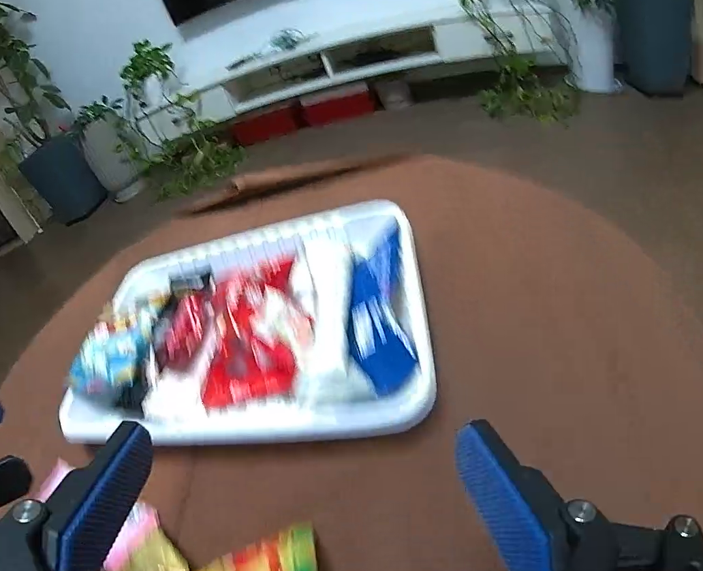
**Question:** Next: point 357,75 or point 505,129, which is closer to the camera?
A: point 505,129 B: point 357,75
**Answer:** A

**Question:** Distance, point 110,168 to point 505,129?
A: 1.99 m B: 3.79 m C: 1.04 m D: 0.55 m
**Answer:** A

**Question:** In this picture, how far from the camera is point 28,54?
A: 3.24 m B: 0.37 m C: 0.77 m D: 1.58 m
**Answer:** D

